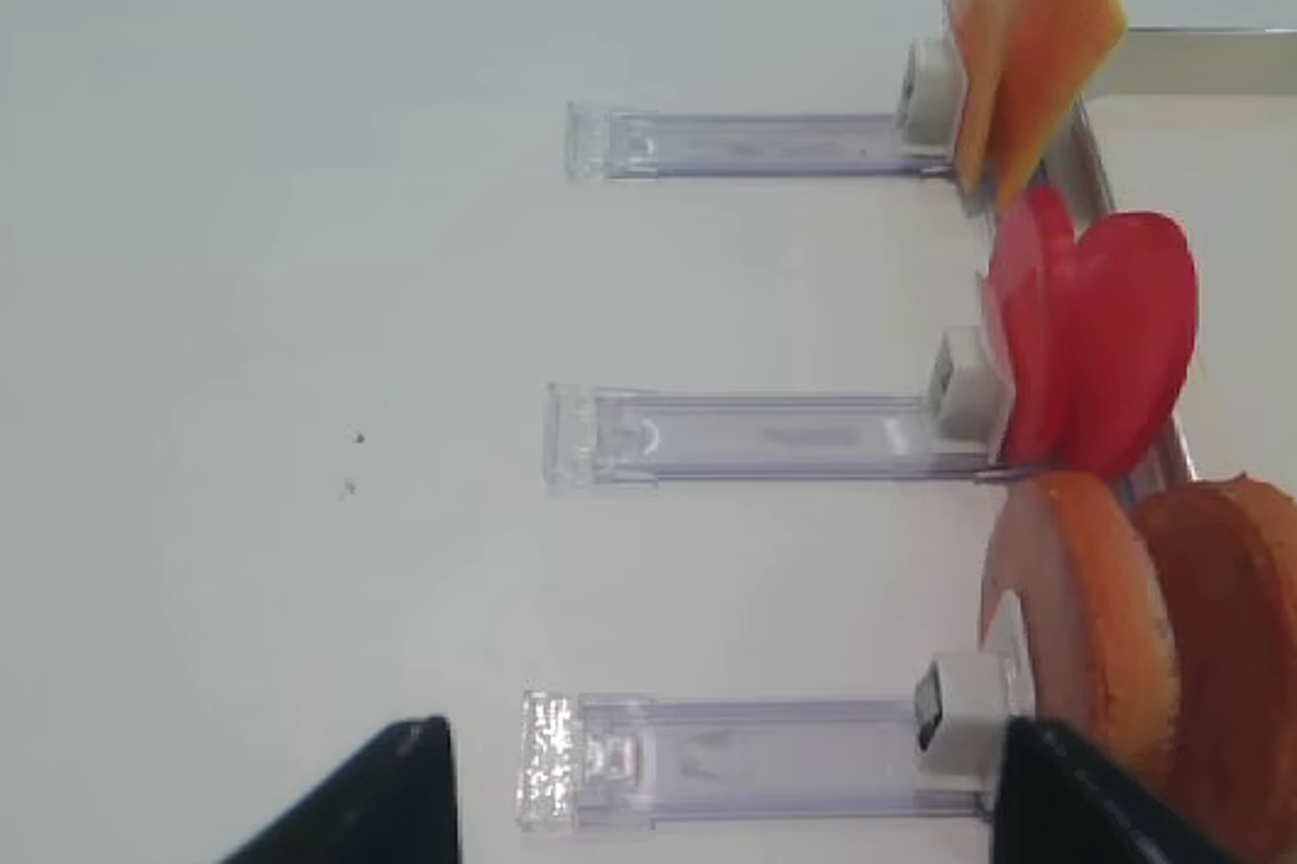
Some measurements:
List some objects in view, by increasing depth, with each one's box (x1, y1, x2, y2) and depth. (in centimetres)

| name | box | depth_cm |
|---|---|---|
| brown round toy patty | [981, 472, 1180, 786] | 24.6 |
| white plastic block | [915, 592, 1035, 795] | 29.4 |
| clear plastic rail | [516, 690, 979, 830] | 33.0 |
| red toy tomato slice | [1060, 213, 1199, 480] | 33.5 |
| red toy tomato slice | [989, 186, 1074, 465] | 35.5 |
| white plastic block | [927, 279, 1016, 455] | 36.6 |
| clear plastic rail | [543, 384, 1023, 487] | 39.7 |
| white plastic block | [898, 34, 967, 159] | 47.0 |
| clear plastic rail | [565, 105, 950, 181] | 48.8 |

